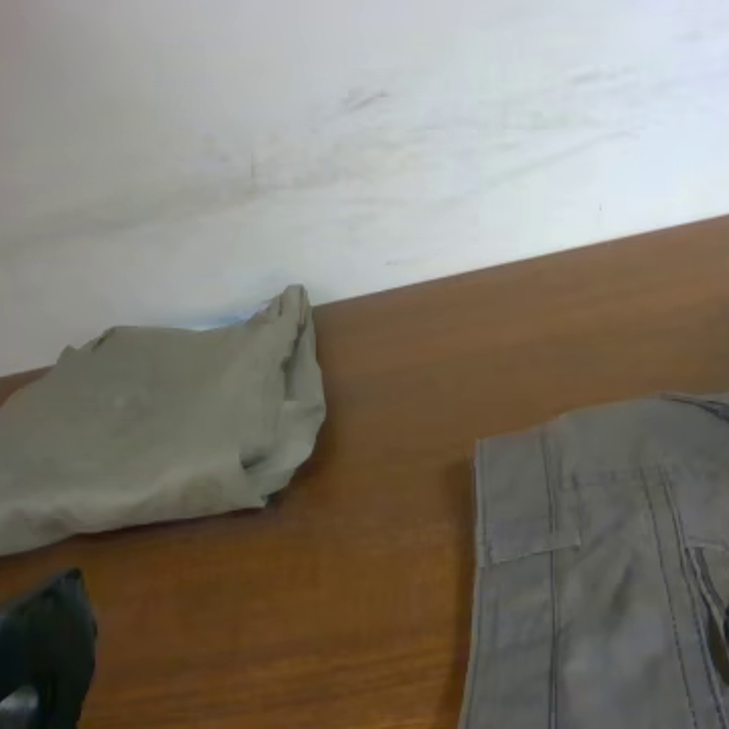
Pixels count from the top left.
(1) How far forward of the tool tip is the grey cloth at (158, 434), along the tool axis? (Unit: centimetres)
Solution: 32 cm
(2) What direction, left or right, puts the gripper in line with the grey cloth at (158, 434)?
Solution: Left
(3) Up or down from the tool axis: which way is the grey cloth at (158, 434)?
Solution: Down
